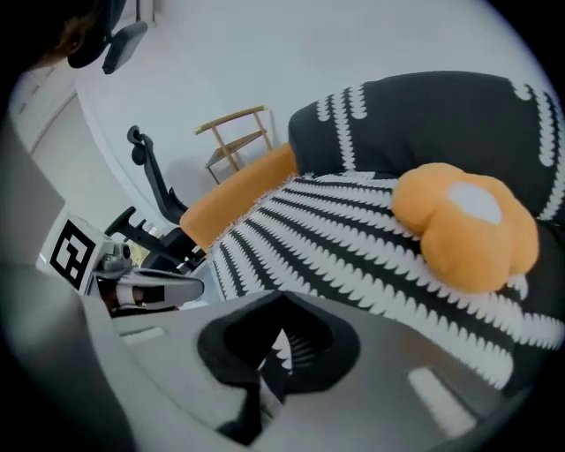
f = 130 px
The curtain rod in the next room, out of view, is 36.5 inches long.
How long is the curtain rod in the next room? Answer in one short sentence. The curtain rod is 36.5 inches long.
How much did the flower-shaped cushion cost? Can't tell from the photo.
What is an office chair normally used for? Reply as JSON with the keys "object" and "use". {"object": "office chair", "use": "sitting on, usually at a desk"}
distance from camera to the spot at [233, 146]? The distance from the camera to the spot at [233, 146] comes out to 57.1 centimeters.
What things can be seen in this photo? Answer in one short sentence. There is a flower-shaped cushion, a sofa with a black and white cover, a black office chair, a wooden-framed piece of furniture, a black and white square marker and parts of a gripper.
